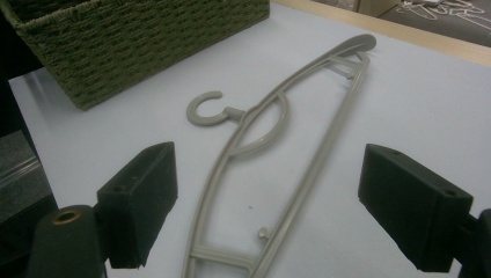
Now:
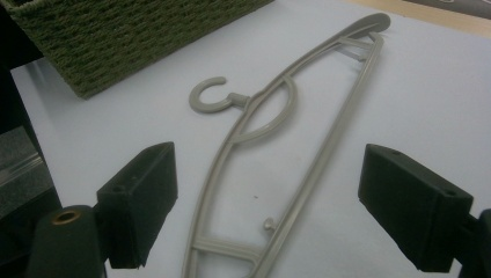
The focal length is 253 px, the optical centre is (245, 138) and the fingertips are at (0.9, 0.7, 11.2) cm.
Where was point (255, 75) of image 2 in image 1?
[250, 90]
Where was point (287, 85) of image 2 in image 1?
[280, 100]
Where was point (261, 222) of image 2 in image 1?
[255, 232]
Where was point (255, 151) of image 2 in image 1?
[250, 163]
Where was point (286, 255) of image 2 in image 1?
[279, 262]
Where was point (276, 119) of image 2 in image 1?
[270, 133]
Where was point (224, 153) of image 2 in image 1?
[220, 165]
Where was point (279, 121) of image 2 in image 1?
[273, 134]
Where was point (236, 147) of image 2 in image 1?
[232, 160]
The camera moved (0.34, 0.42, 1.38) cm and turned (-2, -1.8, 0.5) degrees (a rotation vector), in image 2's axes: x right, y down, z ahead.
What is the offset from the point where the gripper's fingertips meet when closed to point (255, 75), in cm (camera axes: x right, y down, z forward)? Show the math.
Match in image 1: (250, 90)
Lens distortion: small
Without the rotation = (250, 90) rotated by (2, 1.8, -0.5) degrees = (258, 81)
Shift in y = 81 - 75 = 6 px, too small to triangulate
Depth by eye ≈ 32.9 cm
Right of the camera = (x - centre x) * depth / focal length = (255 - 245) * 32.9 / 253 = 1.3 cm
Down from the camera = (y - centre y) * depth / focal length = (75 - 138) * 32.9 / 253 = -8.2 cm
Offset = (right, down, depth) - fingertips = (1.3, -8.2, 32.9) - (0.9, 0.7, 11.2) = (0.4, -8.9, 21.7) cm
Between the fingers? no
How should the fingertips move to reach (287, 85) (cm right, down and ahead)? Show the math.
Match in image 1: (280, 100)
Lens distortion: small
Without the rotation = (280, 100) rotated by (2, 1.8, -0.5) degrees = (288, 90)
Shift in y = 90 - 85 = 5 px, too small to triangulate
Depth by eye ≈ 29.9 cm
Right of the camera ≈ 5.1 cm
Down from the camera ≈ -6.4 cm
Offset = (right, down, depth) - fingertips = (5.1, -6.4, 29.9) - (0.9, 0.7, 11.2) = (4.2, -7.1, 18.7) cm
Between the fingers? no
